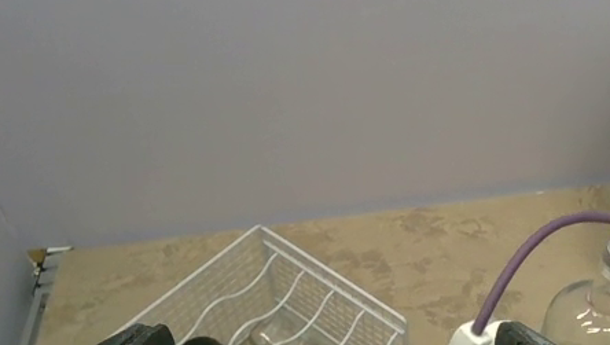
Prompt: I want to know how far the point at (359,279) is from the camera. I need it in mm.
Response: The point at (359,279) sits about 758mm away.

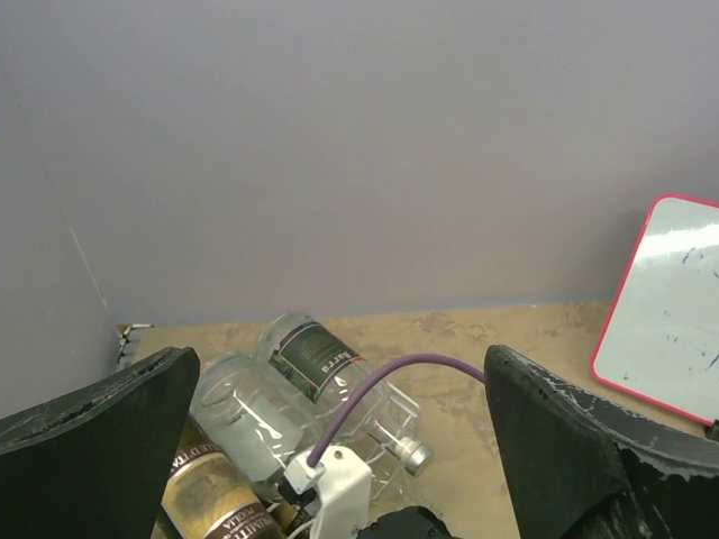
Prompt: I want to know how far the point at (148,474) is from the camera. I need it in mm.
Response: The point at (148,474) sits about 114mm away.

